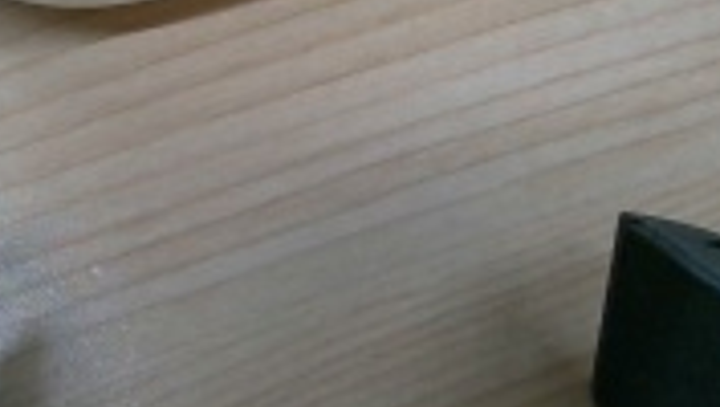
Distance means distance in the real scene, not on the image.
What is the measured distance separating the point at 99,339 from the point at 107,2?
4.7 cm

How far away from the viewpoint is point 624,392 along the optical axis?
0.104 metres

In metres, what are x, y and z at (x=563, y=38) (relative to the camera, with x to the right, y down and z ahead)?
(0.030, -0.025, 0.140)

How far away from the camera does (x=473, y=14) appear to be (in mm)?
140

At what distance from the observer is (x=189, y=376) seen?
0.105 meters

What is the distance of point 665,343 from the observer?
8.4 cm

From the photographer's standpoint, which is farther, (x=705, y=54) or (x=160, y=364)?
(x=705, y=54)

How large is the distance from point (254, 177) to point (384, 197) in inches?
0.70

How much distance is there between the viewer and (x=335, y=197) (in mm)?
120

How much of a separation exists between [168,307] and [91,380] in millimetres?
13

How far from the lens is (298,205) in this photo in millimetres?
119

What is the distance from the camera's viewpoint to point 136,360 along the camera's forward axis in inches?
4.13

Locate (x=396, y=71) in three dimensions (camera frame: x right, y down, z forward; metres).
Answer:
(0.005, -0.019, 0.132)

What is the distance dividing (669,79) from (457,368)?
5.8 cm

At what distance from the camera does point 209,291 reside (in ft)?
0.364

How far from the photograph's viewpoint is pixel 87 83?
12.3 centimetres

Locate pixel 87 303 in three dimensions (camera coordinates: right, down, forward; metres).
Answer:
(-0.034, 0.013, 0.107)

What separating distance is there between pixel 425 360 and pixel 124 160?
0.156 ft

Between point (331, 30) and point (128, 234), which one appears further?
point (331, 30)

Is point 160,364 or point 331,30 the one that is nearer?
point 160,364
